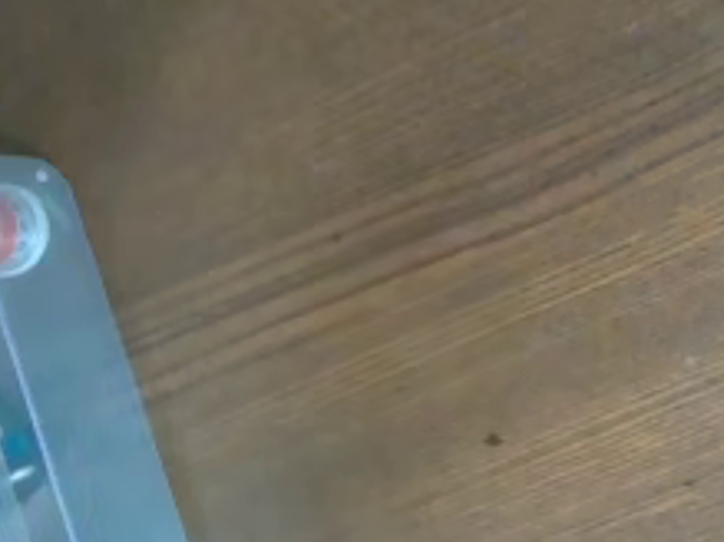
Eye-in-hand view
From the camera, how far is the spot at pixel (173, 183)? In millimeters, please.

401 mm

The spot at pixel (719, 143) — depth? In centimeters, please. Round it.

34 cm

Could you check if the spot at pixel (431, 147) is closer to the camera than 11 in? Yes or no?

no

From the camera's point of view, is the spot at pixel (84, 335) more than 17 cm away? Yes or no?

yes

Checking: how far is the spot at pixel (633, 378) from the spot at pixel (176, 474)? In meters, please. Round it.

0.17 m

